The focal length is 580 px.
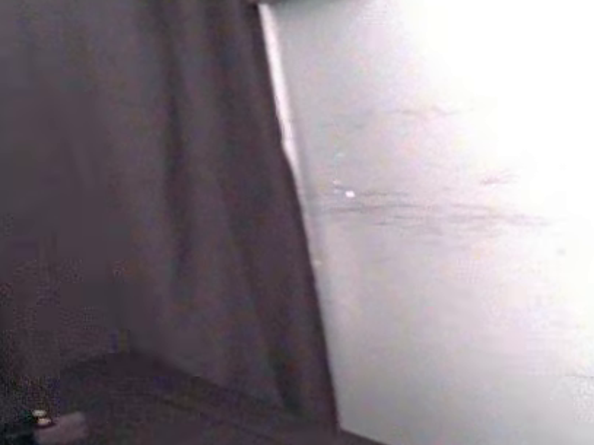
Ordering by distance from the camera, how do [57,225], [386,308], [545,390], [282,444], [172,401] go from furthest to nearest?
[386,308] > [57,225] > [545,390] > [172,401] > [282,444]

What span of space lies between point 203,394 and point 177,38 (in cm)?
50.5

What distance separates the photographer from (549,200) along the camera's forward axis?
26.51 inches

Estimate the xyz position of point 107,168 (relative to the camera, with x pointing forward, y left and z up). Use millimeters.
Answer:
(827, 272, 77)

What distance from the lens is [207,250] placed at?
2.988 ft

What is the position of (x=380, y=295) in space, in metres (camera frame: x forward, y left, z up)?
(0.881, -0.128, -0.113)

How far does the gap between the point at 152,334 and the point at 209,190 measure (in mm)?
246

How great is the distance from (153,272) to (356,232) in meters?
0.32

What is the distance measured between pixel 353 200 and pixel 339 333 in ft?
0.78

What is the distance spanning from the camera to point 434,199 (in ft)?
2.55

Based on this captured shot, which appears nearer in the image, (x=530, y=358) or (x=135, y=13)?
(x=530, y=358)

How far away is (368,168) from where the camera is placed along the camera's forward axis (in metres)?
0.84

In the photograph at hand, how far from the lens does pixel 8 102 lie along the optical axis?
748 mm

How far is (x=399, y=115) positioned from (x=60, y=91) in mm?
457

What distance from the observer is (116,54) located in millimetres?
811

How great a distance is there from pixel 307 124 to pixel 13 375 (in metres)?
0.56

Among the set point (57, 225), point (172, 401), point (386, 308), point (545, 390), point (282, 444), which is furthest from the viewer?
point (386, 308)

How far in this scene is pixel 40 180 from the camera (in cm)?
78.3

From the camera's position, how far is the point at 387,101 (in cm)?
78.8

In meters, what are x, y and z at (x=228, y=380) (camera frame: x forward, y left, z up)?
(0.947, 0.115, -0.264)

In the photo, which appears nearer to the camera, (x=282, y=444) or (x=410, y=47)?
(x=282, y=444)

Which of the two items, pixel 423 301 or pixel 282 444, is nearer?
pixel 282 444

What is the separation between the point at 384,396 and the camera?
0.93m
